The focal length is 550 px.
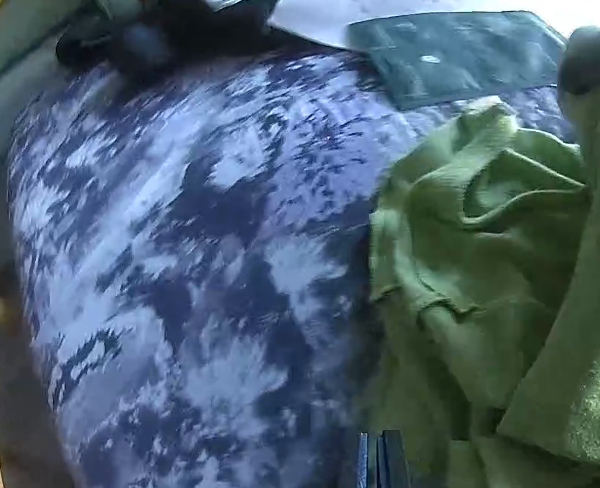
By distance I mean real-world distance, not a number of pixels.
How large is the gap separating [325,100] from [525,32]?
7.54 inches

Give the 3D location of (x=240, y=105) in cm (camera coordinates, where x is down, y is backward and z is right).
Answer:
(-11.4, -40.0, -5.0)

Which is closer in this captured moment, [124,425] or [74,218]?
[124,425]

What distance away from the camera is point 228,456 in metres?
0.25

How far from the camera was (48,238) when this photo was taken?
1.213ft

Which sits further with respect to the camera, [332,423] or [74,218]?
[74,218]

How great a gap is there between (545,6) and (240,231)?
349mm

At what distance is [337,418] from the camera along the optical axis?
0.24 metres

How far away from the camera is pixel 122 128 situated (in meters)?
0.42

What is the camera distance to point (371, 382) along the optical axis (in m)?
0.25

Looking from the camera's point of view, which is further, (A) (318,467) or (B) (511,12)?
(B) (511,12)

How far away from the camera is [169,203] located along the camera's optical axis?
14.01 inches

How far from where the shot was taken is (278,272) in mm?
302

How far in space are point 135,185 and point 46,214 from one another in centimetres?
8.8

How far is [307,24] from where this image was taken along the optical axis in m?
0.38

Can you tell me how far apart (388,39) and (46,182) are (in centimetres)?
31.5

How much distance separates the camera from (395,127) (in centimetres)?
35.0

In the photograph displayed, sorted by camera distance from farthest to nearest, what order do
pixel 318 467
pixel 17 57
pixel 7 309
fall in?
pixel 17 57
pixel 7 309
pixel 318 467

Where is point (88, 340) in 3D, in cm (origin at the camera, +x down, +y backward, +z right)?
(5.6, -30.6, -14.0)

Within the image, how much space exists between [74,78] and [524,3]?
18.29 inches

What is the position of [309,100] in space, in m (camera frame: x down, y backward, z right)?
(-0.112, -0.383, 0.005)

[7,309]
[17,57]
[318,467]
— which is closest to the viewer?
[318,467]

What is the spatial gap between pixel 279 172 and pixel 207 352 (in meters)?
0.13
